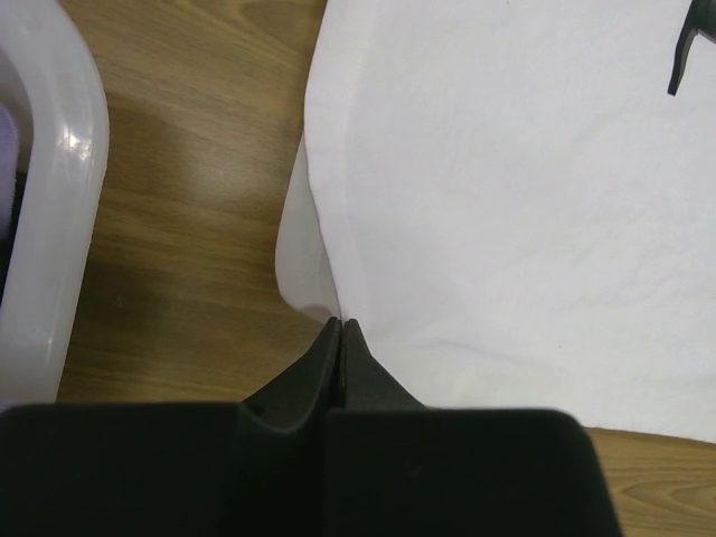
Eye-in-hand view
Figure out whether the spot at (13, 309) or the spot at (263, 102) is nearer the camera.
the spot at (13, 309)

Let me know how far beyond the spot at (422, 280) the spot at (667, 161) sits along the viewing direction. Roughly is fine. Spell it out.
four centimetres

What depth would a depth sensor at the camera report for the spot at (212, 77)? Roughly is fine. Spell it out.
nineteen centimetres

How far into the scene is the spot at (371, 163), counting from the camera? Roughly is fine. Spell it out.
twenty-one centimetres

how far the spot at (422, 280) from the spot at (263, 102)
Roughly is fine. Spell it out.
eleven centimetres

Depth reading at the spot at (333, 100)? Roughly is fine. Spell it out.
twenty centimetres

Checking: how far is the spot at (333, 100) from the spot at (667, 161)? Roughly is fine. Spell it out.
twenty-one centimetres

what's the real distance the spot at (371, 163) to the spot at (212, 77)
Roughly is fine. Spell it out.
eight centimetres

